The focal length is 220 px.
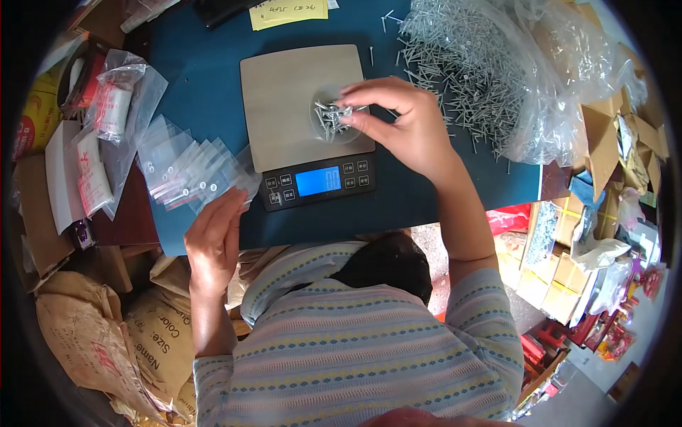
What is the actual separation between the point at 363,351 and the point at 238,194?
21.5cm

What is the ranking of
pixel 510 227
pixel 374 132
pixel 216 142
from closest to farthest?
pixel 374 132
pixel 216 142
pixel 510 227

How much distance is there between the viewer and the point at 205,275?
0.658 ft

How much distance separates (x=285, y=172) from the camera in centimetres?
27.7

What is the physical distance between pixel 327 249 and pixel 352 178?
117mm

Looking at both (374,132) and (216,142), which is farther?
(216,142)

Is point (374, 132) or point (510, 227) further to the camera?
point (510, 227)

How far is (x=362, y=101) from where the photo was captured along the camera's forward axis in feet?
0.589

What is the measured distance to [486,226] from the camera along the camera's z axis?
25.2cm

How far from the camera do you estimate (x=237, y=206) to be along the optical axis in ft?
0.700

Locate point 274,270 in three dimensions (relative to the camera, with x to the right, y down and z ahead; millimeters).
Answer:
(-105, 92, 324)

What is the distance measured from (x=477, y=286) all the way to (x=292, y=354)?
0.243 metres

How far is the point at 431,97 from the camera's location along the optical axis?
0.160m

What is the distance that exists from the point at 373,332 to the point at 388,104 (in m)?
0.228

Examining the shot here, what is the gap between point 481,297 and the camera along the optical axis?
0.734 ft

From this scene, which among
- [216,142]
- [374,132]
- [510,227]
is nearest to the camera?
[374,132]

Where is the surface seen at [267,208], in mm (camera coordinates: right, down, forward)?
(-103, -5, 295)

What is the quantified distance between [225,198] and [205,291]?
11.6cm

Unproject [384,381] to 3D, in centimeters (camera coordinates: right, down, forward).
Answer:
(4.1, 16.3, 16.1)

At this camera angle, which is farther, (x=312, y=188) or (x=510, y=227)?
(x=510, y=227)

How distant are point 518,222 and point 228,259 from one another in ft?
2.901

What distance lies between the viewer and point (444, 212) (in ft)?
0.863

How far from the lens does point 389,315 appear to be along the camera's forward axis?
0.228 meters
